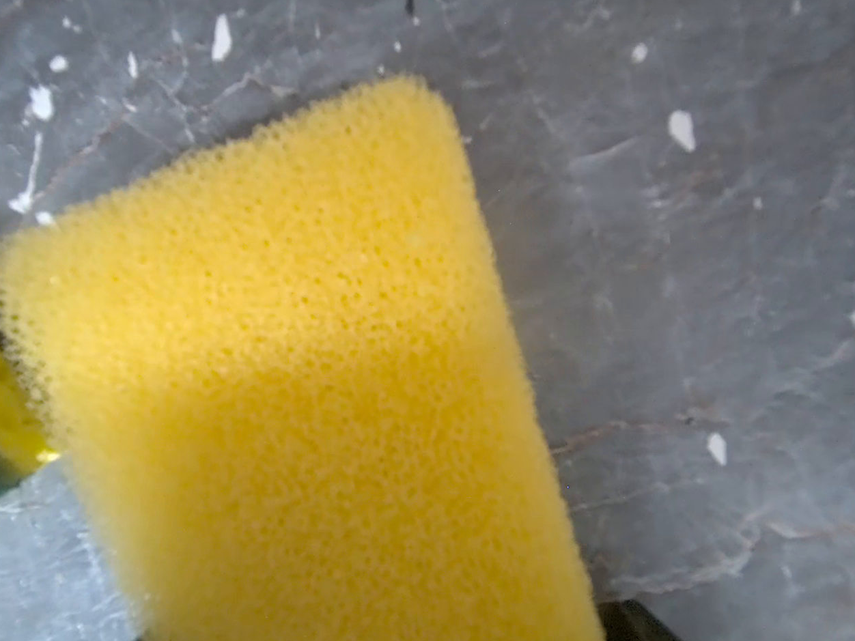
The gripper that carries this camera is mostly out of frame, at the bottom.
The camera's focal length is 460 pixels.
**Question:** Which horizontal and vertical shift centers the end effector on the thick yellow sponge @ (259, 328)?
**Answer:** left 3 centimetres, then up 6 centimetres

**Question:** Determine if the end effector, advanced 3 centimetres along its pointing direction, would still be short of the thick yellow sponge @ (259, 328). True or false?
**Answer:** false

